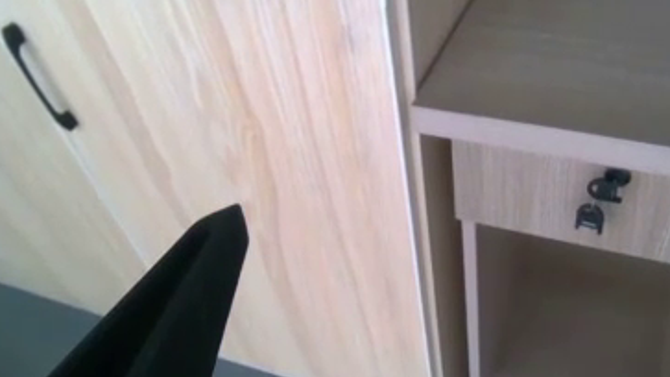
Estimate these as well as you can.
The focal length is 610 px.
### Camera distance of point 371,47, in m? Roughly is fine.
Looks like 0.49 m.

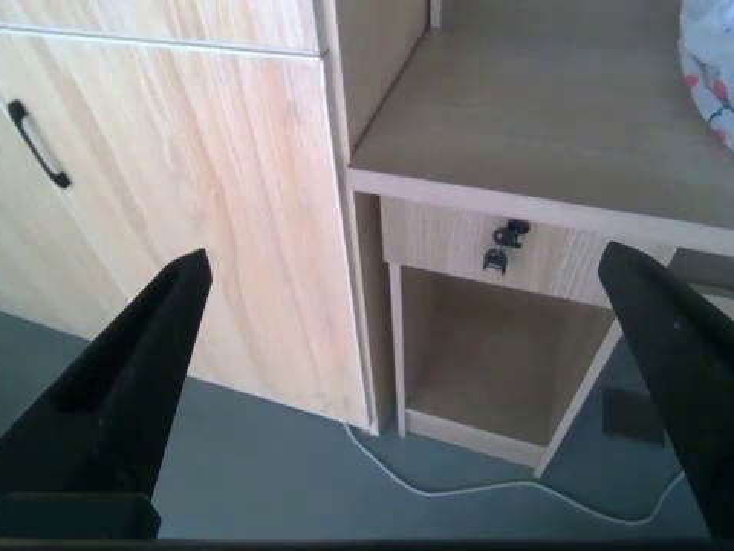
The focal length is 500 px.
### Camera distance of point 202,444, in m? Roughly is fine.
Looks like 1.05 m.

